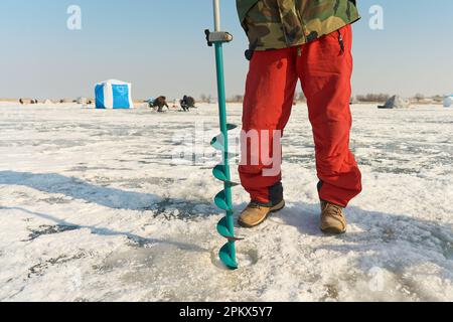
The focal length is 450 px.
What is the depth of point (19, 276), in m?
1.601
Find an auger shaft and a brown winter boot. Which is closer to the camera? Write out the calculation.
Auger shaft: at (224, 144), depth: about 168.6 cm
Brown winter boot: at (258, 214), depth: about 204.3 cm
Compare the depths: 168.6 < 204.3
Closer to the camera: auger shaft
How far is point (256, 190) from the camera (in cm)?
211.1
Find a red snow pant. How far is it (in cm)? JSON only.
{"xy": [323, 116], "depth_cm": 193.2}
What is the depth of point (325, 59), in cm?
193.0
